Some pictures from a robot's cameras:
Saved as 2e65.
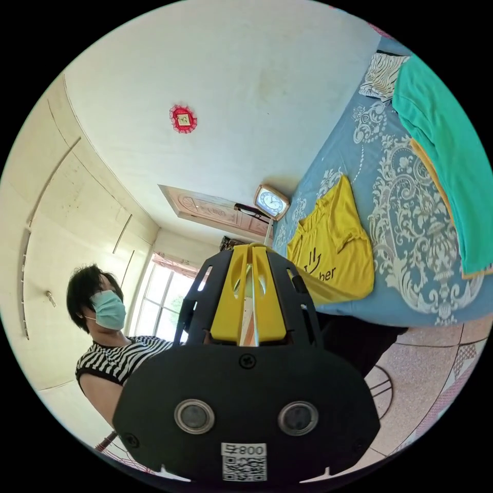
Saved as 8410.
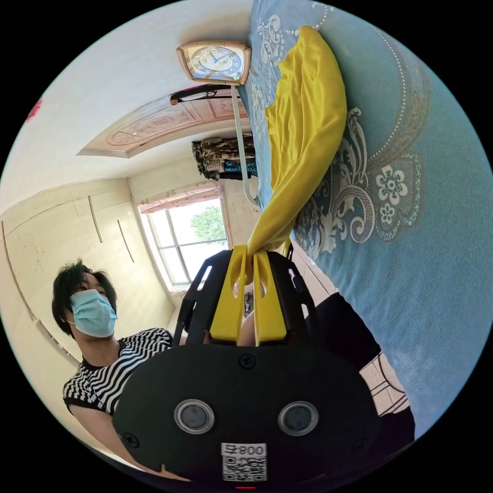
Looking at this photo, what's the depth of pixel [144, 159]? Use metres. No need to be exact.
2.0
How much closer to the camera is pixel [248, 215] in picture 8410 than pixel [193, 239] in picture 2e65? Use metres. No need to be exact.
0.6
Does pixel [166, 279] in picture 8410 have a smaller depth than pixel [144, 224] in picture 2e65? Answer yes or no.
No
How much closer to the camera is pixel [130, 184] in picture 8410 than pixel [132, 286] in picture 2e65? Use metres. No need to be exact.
0.6
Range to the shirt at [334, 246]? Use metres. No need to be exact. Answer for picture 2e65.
0.5
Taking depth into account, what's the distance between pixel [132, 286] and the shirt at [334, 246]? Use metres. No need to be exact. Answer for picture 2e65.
4.9
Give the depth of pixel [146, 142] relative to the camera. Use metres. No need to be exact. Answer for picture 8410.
1.6
